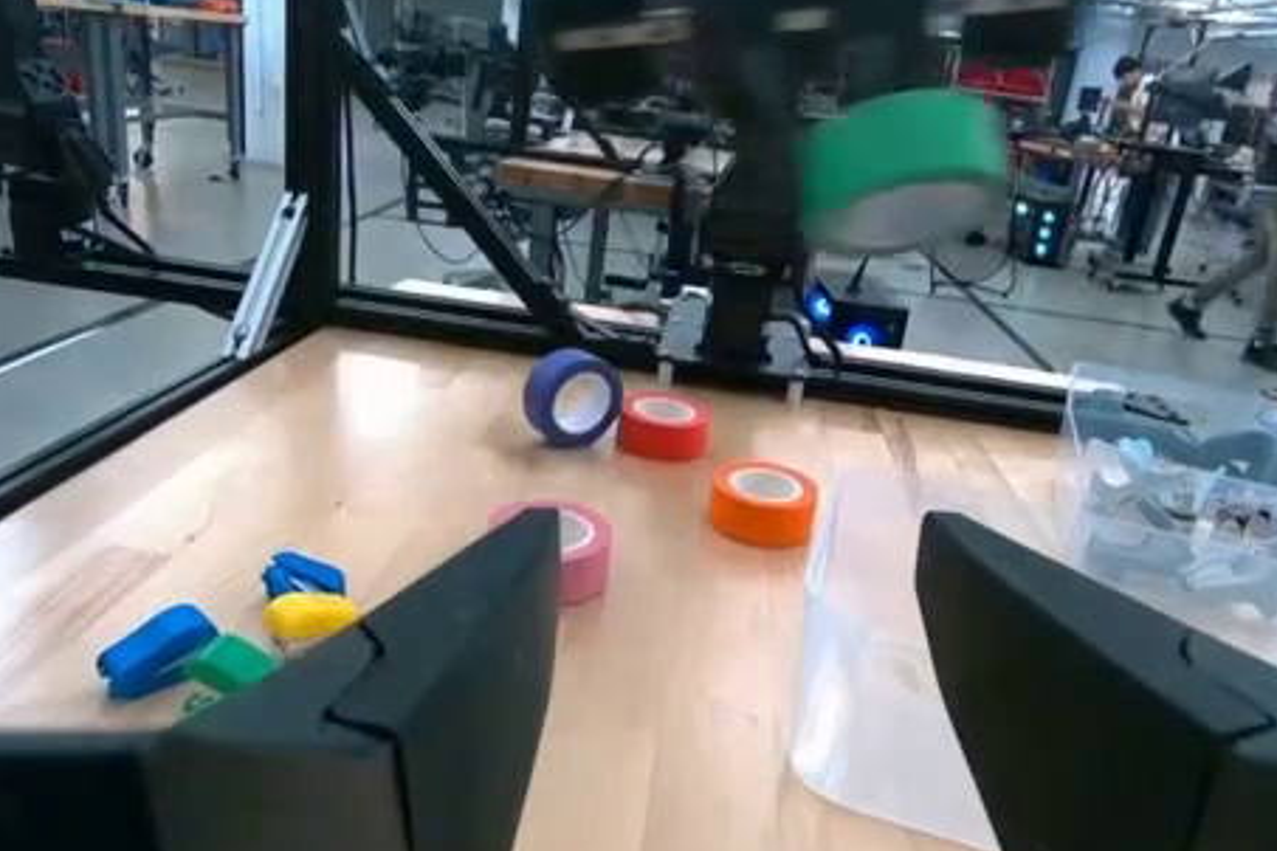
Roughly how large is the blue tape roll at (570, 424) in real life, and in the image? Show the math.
Actual size ≈ 6.2 cm
Edges: (573, 350), (573, 446)
Size in pixels = 446 − 350 = 96 px
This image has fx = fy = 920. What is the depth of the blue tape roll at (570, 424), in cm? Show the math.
Depth = focal length × actual size ÷ size in pixels = 920 × 6.2 ÷ 96 = 59.4 cm
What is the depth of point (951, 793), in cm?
34.8
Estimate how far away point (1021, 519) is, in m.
0.587
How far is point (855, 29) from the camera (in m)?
0.297
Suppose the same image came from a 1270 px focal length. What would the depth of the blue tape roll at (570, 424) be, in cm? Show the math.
Depth = focal length × actual size ÷ size in pixels = 1270 × 6.2 ÷ 96 = 82.0 cm
